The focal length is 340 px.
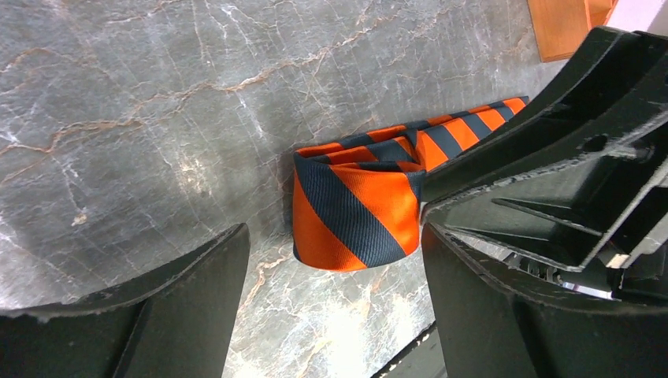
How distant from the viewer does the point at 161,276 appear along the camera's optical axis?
0.090m

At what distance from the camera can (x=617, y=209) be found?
148 mm

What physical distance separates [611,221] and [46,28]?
232mm

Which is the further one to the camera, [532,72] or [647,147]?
[532,72]

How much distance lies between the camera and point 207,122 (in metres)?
0.150

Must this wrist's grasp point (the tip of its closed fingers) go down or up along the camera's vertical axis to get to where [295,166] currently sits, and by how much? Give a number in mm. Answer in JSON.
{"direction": "up", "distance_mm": 30}

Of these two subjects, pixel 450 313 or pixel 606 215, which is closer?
pixel 450 313

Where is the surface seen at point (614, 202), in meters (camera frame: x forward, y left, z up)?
(0.150, -0.122, -0.006)

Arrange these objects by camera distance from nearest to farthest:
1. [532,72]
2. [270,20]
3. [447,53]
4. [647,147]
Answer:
[647,147] < [270,20] < [447,53] < [532,72]

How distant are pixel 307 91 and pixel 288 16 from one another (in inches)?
1.48

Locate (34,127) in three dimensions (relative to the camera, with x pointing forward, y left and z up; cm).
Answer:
(11.3, 10.2, 2.1)

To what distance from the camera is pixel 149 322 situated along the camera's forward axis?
0.070 m

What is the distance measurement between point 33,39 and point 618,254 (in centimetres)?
24.9

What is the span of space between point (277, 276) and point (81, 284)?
0.084 meters

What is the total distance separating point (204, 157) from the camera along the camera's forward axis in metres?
0.150

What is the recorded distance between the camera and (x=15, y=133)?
110 mm

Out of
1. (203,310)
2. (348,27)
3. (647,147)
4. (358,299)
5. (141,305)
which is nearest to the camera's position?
(141,305)

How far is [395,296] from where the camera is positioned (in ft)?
0.802

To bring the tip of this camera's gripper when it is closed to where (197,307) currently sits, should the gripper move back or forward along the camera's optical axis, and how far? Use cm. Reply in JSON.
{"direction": "back", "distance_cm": 5.5}

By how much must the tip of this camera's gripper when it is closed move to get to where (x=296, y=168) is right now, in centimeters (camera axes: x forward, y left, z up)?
(1.2, 1.8, 2.9)

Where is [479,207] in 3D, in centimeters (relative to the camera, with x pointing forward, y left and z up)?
(16.5, -6.8, -0.8)

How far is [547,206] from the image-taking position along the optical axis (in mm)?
163

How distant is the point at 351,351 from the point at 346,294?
0.040 meters

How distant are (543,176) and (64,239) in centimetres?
19.7

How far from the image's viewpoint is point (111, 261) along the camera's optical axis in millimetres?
130

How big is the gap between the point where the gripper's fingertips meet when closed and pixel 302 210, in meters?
0.019

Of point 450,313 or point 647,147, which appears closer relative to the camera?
point 450,313
